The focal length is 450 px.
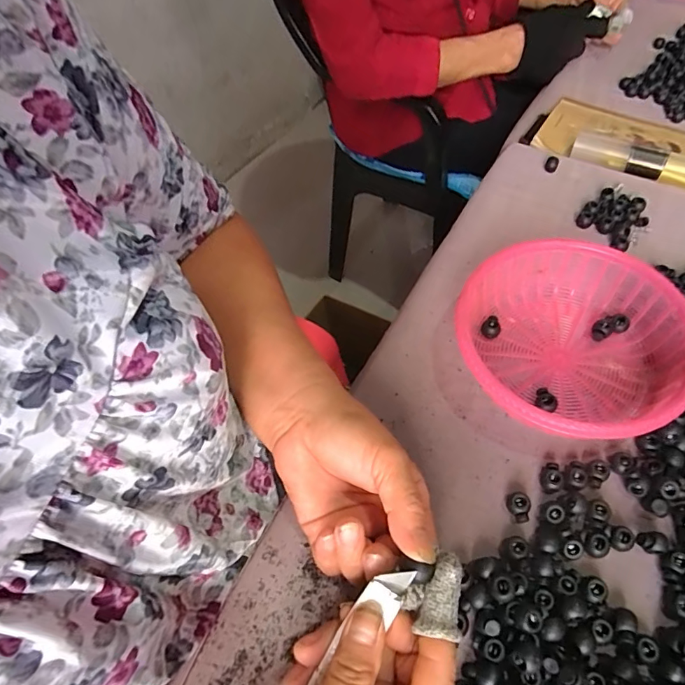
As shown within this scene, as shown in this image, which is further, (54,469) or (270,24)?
(270,24)

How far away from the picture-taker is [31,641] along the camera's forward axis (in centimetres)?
17.0

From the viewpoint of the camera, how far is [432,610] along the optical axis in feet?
0.645

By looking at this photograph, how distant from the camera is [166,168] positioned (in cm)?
29.7

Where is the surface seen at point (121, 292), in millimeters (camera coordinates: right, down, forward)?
(-93, -19, 214)

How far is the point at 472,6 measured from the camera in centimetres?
76.5

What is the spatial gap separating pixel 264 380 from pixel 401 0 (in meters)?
0.673

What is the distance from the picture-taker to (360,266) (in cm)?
126.3

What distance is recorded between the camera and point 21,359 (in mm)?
187

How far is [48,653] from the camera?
0.171 meters

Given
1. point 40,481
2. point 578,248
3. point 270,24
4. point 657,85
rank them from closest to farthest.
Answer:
point 40,481 → point 578,248 → point 657,85 → point 270,24

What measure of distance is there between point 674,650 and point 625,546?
0.192 ft

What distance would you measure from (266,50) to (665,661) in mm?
1751

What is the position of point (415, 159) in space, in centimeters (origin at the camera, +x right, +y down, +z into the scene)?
(13.0, -29.7, 78.3)

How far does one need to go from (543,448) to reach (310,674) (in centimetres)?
20.6

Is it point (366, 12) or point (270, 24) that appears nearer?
point (366, 12)

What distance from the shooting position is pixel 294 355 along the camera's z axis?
297mm

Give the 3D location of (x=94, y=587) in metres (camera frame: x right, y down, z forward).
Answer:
(-0.100, 0.102, 0.190)

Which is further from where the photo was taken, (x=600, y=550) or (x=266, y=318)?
(x=266, y=318)

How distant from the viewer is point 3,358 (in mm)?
184

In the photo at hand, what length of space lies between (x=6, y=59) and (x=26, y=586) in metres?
0.196

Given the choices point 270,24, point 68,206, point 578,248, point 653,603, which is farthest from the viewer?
point 270,24

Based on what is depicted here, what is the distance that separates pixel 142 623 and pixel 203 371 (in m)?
0.119
